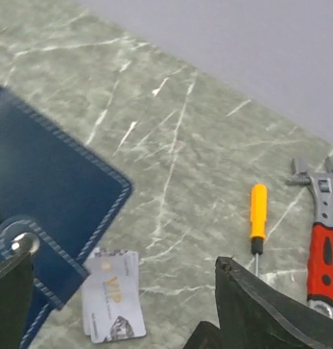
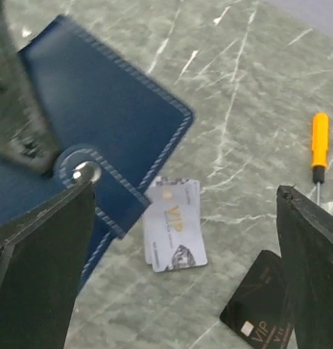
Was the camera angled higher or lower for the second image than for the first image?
Lower.
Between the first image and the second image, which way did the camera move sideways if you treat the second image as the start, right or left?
Right.
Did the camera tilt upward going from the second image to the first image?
Yes.
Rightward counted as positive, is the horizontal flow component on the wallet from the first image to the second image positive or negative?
Positive.
